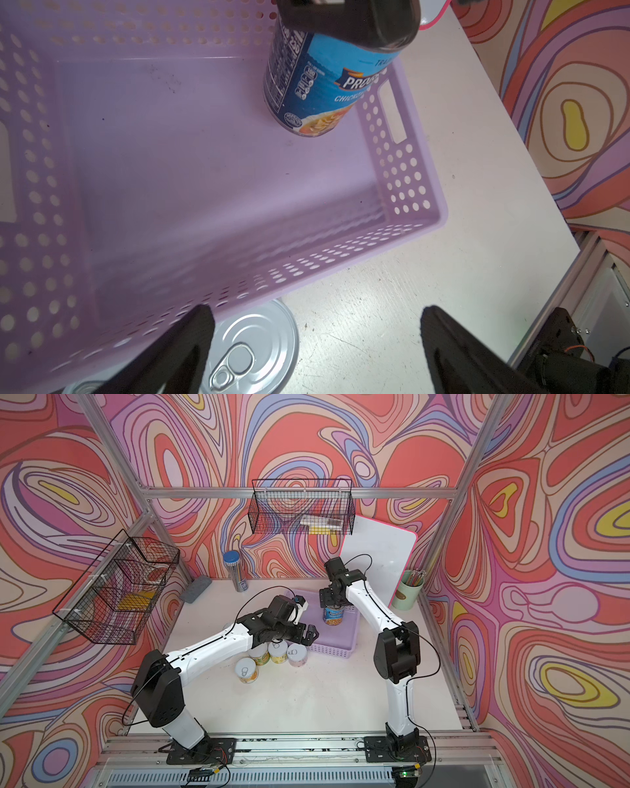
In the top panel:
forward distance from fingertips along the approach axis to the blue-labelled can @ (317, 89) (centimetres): 11.4
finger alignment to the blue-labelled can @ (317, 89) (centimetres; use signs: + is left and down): -0.1, -7.9
